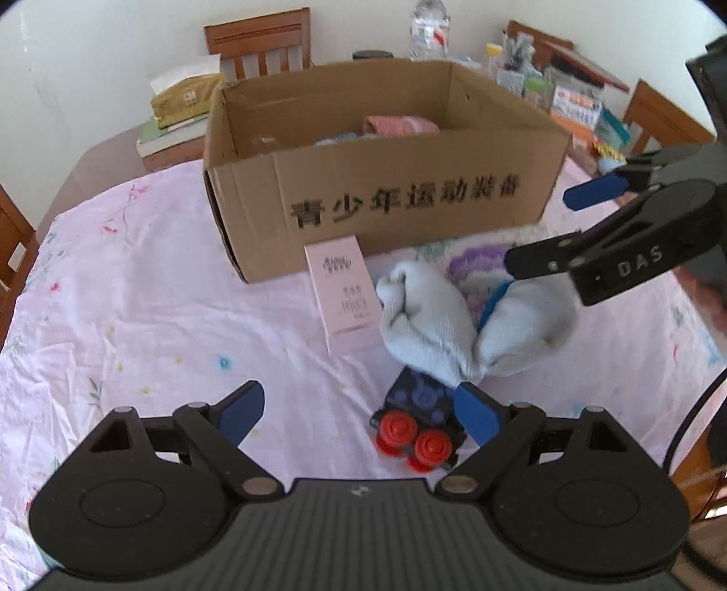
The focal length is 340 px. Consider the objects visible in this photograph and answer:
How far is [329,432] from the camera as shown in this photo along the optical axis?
0.627 ft

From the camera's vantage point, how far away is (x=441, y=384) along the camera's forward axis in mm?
179

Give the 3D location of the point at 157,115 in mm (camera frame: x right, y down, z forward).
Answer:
(-322, -304, 406)

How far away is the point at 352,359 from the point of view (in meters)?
0.22

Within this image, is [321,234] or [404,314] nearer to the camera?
[404,314]

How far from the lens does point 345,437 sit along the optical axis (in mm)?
189

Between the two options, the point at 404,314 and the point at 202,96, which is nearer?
the point at 404,314

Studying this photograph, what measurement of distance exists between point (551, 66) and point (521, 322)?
0.45 meters

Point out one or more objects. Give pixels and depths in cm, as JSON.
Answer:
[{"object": "flat pale pink carton", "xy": [343, 291], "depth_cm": 21.6}, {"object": "pink floral cloth", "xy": [136, 296], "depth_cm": 25.1}, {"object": "open brown cardboard box", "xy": [386, 182], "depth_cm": 21.8}, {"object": "crumpled pale blue towel", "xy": [432, 318], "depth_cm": 16.9}]

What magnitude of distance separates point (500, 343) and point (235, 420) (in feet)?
0.42

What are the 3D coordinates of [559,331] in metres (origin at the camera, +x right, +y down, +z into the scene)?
(0.105, 0.014, 0.156)

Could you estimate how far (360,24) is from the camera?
98.2cm

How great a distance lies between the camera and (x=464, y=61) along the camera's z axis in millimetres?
1065

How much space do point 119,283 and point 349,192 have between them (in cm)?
22.8

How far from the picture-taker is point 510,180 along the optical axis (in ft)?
0.80

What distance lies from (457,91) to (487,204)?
0.21 metres

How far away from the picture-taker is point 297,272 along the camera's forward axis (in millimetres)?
263

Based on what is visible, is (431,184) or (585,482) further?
(431,184)
